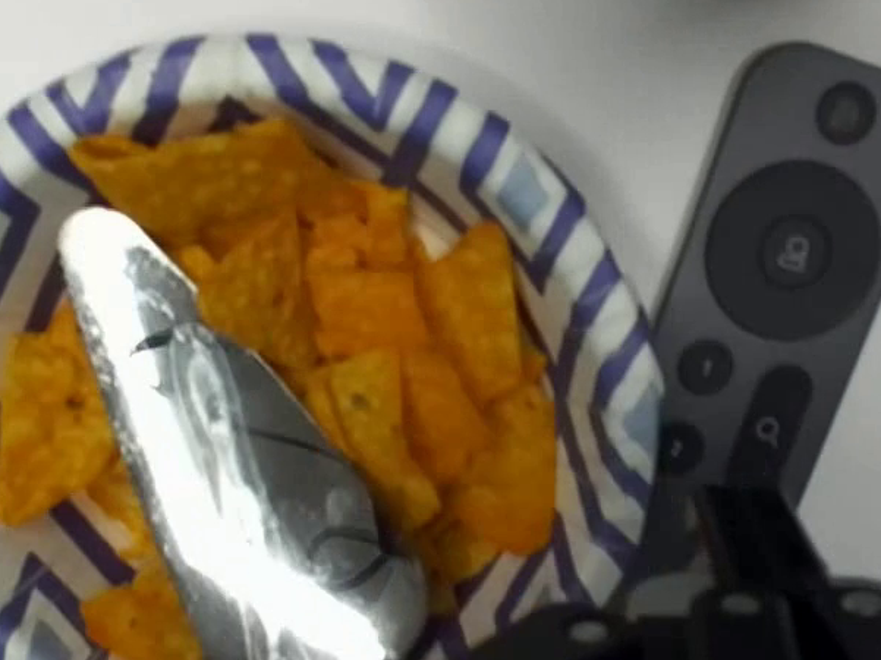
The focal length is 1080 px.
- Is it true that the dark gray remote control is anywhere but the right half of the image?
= no
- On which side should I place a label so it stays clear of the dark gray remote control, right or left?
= left
